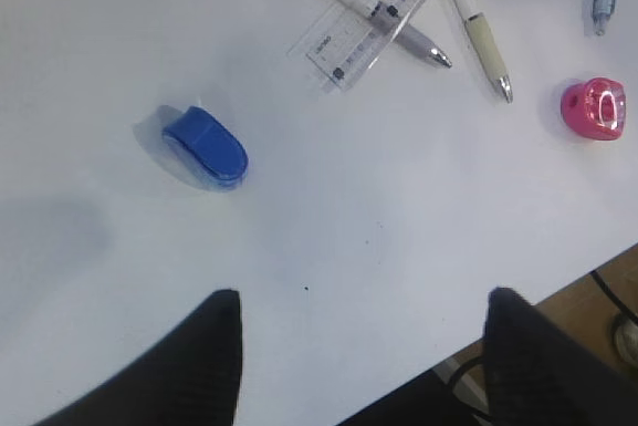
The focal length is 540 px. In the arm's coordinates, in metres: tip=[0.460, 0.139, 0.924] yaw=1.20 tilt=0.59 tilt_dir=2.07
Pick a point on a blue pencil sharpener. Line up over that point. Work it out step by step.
Blue pencil sharpener: at (206, 145)
Where the gripper would land: (232, 269)
Error right in the picture ≈ -0.019 m
Error up in the picture ≈ 0.055 m
Picture right, in the arm's axes = (cos(yaw), sin(yaw)) = (cos(1.20), sin(1.20)) = (0.362, 0.932)
Picture up, in the arm's axes = (-sin(yaw), cos(yaw)) = (-0.932, 0.362)
Move = error right × picture right + error up × picture up = -0.019 × (0.362, 0.932) + 0.055 × (-0.932, 0.362) = (-0.058, 0.002) m
Goal = tip + move = (0.460, 0.139) + (-0.058, 0.002) = (0.402, 0.141) m
Length of the move = √((-0.058)² + 0.002²) = 0.058 m
Lined up before the move (within 0.02 m)? 0.058 ≥ 0.02, so no
